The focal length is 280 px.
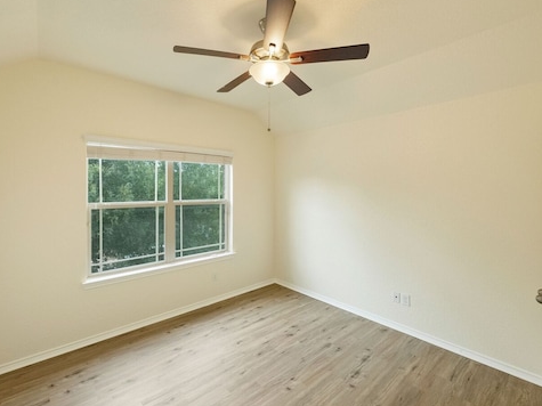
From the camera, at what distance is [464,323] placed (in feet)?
8.81

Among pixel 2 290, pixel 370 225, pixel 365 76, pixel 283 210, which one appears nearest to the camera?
pixel 2 290

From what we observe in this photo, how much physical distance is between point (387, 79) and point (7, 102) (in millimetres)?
3269

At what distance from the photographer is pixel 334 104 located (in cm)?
325

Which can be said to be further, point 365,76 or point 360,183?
point 360,183

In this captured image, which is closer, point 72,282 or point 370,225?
point 72,282

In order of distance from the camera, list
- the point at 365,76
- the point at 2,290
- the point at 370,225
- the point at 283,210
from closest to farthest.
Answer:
the point at 2,290 < the point at 365,76 < the point at 370,225 < the point at 283,210

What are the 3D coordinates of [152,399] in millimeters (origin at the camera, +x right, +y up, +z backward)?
(-851, -1395, -1978)

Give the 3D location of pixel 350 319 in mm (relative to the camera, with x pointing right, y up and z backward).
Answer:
(878, -1307, -3271)

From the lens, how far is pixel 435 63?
241cm

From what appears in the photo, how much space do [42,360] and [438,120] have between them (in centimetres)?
415

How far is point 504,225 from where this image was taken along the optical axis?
248 centimetres

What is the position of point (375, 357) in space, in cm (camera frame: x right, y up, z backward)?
(91, -136, -260)

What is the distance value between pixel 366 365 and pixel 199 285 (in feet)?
6.50

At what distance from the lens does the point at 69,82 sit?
2421 millimetres

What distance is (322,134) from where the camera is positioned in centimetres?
372

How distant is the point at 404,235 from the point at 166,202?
8.63 ft

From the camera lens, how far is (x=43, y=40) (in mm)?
1982

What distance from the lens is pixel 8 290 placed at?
2.17m

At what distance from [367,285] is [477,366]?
1105 mm

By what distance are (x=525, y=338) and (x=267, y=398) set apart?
2.09 metres

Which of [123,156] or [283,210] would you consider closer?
[123,156]

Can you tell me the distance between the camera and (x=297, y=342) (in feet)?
9.06
